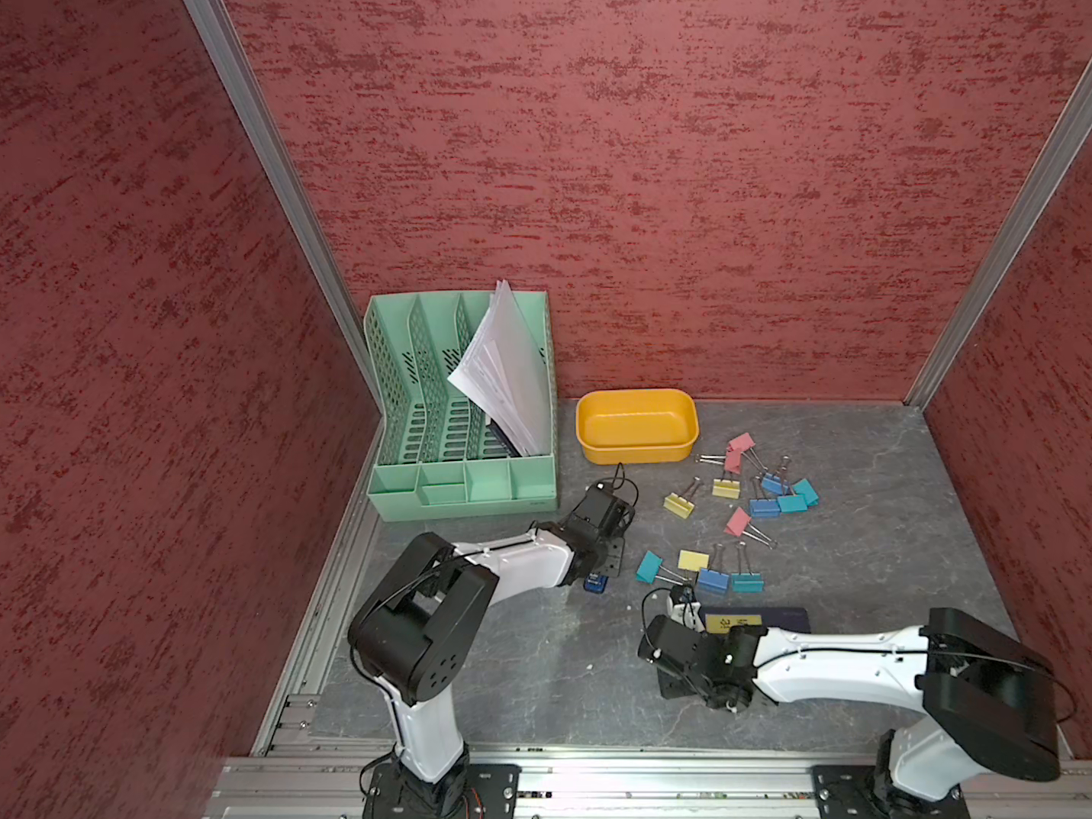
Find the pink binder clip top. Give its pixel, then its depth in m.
(744, 442), 1.138 m
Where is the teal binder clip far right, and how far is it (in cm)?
(806, 488), 105.9 cm
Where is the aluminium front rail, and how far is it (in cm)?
(752, 794), 76.7 cm
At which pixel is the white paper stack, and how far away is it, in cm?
(503, 364), 95.2 cm
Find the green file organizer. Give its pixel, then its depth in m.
(441, 453), 1.132 m
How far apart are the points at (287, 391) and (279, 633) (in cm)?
39.5
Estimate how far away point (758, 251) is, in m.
0.984
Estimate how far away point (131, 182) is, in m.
0.623
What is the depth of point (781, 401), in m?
1.247
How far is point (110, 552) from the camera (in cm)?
60.2
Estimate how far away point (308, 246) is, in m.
0.950
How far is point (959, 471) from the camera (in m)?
1.123
